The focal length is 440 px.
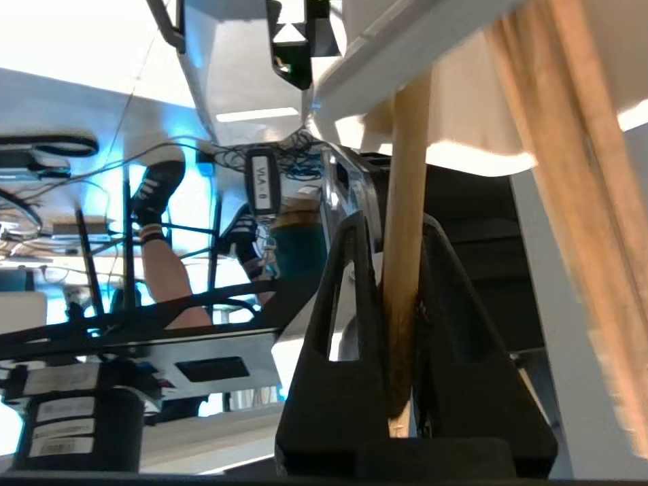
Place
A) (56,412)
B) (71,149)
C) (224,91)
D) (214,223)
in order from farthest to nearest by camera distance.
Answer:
(214,223)
(71,149)
(224,91)
(56,412)

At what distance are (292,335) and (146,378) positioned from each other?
13.0 cm

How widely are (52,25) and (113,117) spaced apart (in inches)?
10.15

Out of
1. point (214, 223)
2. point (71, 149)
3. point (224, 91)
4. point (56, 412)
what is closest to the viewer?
point (56, 412)

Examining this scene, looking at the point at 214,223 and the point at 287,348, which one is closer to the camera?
the point at 287,348

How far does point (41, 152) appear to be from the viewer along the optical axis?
103.9 cm

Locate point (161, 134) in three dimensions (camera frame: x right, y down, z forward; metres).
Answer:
(-0.381, -0.254, 1.043)

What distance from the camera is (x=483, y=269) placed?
35.6 centimetres

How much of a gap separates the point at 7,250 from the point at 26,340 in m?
1.57

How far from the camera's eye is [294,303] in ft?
1.08

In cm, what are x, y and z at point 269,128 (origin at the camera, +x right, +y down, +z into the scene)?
(-8.5, -17.7, 68.8)

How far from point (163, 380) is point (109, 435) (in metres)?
0.06

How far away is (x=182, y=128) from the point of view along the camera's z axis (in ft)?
3.37

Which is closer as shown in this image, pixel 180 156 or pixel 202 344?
pixel 202 344

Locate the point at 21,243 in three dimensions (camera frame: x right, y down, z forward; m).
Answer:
(-1.044, 0.000, 1.543)

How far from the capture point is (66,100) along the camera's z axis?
891mm

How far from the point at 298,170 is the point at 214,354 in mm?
915

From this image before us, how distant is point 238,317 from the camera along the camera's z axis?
33.2cm

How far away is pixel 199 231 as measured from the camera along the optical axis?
141.5 cm

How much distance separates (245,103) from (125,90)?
401 millimetres

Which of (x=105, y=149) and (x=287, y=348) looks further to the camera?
(x=105, y=149)

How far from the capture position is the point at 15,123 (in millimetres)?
941

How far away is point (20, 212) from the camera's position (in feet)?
4.40
